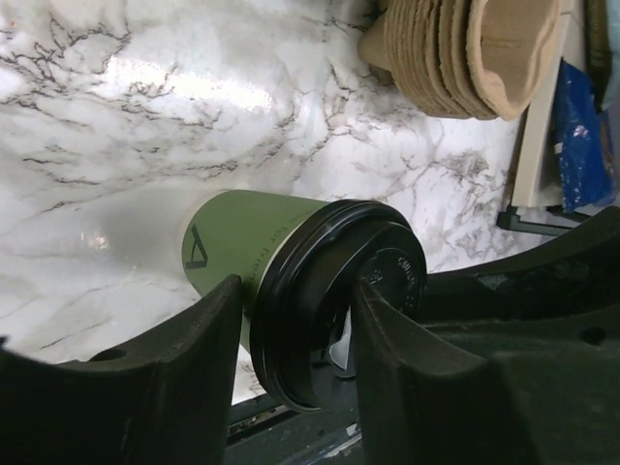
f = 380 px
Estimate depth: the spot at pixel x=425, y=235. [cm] About 39.8 cm
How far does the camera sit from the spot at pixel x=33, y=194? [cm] About 16.2 cm
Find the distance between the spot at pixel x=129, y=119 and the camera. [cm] About 18.0 cm
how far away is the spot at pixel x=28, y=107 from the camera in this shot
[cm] About 15.4 cm
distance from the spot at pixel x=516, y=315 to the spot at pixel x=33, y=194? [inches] About 9.1 in
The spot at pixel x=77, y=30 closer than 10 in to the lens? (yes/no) Yes
